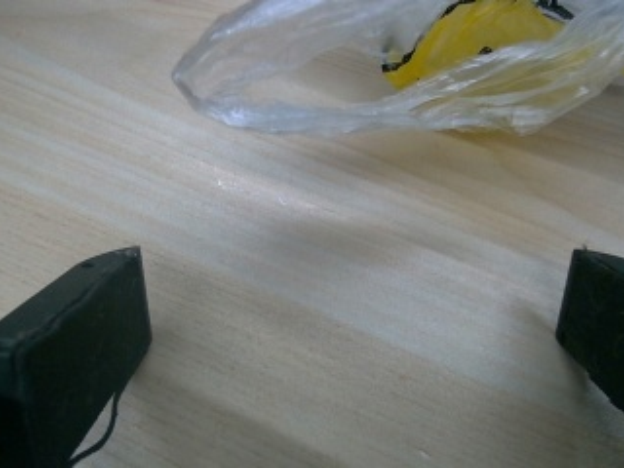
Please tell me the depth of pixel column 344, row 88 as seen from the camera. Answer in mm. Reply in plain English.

Relative to the camera, pixel column 344, row 88 sits at a depth of 132 millimeters.

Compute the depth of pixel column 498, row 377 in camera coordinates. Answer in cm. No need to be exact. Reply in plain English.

The distance between the lens and pixel column 498, row 377 is 9 centimeters.

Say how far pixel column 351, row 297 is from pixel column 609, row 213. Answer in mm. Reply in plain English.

The distance of pixel column 351, row 297 from pixel column 609, row 213 is about 73 millimeters.

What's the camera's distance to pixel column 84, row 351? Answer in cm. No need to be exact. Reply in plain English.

The depth of pixel column 84, row 351 is 6 centimeters.

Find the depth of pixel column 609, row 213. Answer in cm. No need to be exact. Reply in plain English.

Seen from the camera, pixel column 609, row 213 lies at a depth of 11 centimeters.

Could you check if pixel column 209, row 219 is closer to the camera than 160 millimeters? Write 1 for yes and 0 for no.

1

